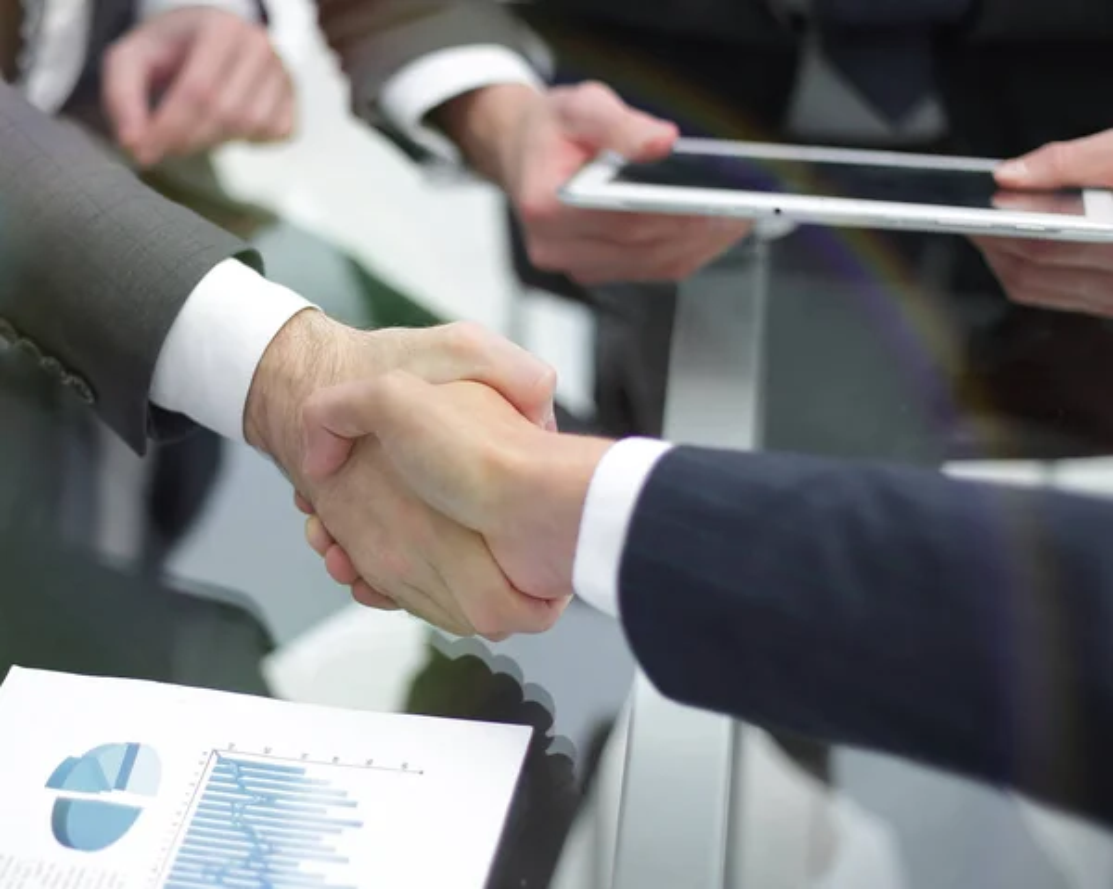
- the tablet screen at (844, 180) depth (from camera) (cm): 99.0
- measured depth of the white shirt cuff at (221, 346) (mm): 902
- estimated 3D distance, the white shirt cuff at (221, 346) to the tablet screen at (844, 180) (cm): 31.1
